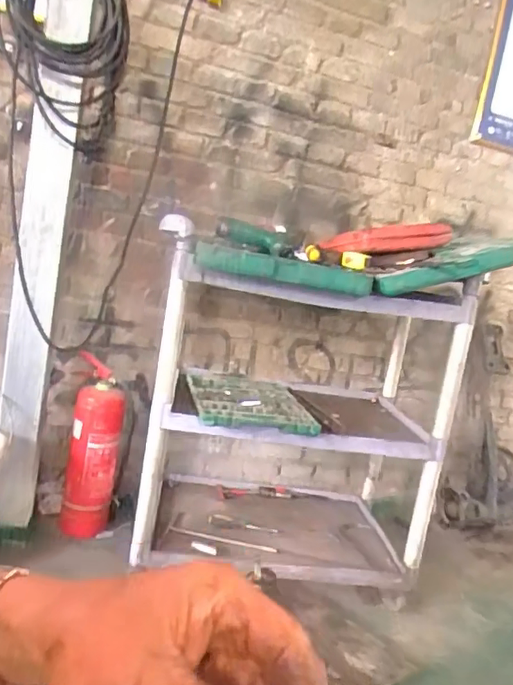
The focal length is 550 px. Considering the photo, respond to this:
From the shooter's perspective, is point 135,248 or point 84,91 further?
point 135,248

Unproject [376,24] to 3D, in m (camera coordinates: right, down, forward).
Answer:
(0.350, -0.923, 1.582)

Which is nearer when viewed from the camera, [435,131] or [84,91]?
[84,91]

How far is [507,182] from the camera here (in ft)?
5.94

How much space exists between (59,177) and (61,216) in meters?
0.08

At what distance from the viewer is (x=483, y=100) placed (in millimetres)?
1772

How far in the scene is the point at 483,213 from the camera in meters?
1.84

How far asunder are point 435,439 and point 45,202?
103.3 cm

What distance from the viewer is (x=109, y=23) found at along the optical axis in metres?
1.23

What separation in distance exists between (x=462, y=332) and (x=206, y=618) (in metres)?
1.12

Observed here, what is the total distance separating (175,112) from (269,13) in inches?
14.33

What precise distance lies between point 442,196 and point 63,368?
4.199 feet

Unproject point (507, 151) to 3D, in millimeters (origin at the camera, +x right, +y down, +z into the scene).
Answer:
(826, -628, 1790)

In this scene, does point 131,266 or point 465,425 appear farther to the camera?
point 465,425

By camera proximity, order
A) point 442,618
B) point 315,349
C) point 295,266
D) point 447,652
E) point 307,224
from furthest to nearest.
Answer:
point 315,349, point 307,224, point 442,618, point 447,652, point 295,266

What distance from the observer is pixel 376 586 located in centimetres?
130.8

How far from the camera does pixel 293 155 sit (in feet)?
5.26

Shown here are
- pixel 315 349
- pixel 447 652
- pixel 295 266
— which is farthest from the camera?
pixel 315 349

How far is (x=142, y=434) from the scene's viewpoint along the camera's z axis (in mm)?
1612

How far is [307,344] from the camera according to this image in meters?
1.72

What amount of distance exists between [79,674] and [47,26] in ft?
4.36

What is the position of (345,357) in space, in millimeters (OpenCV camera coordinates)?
(297, 49, 1822)

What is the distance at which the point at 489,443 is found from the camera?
1.84 metres
